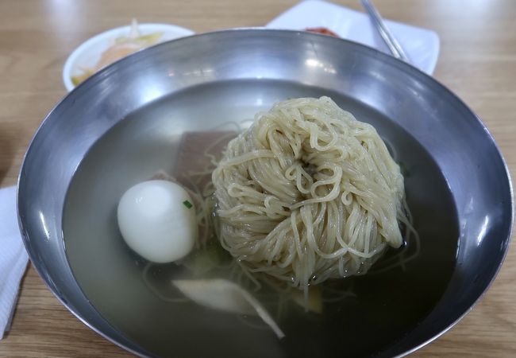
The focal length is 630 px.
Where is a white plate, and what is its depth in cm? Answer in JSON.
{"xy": [105, 41], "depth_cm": 47.4}
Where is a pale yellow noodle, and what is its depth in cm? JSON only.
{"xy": [309, 194], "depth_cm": 32.9}
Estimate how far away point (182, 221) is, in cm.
34.2
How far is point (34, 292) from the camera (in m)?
0.326
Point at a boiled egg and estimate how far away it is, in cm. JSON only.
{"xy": [158, 220], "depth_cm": 33.6}
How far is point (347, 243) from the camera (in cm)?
32.4
